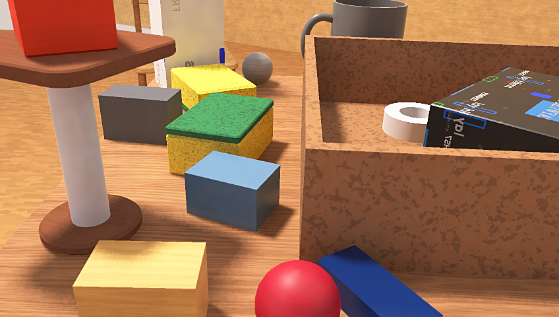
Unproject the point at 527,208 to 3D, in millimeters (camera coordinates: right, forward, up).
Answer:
(132, 249, -26)

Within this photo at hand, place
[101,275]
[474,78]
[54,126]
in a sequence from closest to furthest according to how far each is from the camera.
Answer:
[101,275] < [54,126] < [474,78]

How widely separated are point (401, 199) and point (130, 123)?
0.863 ft

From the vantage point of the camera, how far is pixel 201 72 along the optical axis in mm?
505

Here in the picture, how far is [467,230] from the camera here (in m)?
0.256

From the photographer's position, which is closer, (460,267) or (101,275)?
(101,275)

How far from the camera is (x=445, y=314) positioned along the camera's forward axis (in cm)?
24.0

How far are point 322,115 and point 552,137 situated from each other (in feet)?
0.802

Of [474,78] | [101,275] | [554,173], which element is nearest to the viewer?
[101,275]

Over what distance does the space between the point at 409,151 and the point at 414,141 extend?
202mm

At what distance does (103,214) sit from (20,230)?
0.056 m

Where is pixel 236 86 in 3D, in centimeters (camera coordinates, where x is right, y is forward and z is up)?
(-4.2, 46.5, 7.2)

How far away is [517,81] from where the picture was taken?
388mm

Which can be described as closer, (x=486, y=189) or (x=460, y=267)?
(x=486, y=189)

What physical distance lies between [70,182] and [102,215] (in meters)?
0.029

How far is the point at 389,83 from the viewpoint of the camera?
0.519m

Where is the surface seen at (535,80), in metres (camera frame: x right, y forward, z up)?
(0.215, 0.391, 0.065)

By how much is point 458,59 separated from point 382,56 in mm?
82

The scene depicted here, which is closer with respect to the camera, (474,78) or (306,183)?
(306,183)

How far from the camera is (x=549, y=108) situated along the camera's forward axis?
32.7 centimetres

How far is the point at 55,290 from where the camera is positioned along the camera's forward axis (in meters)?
0.248

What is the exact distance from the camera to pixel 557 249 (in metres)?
0.259

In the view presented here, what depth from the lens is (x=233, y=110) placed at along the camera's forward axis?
38.9 cm
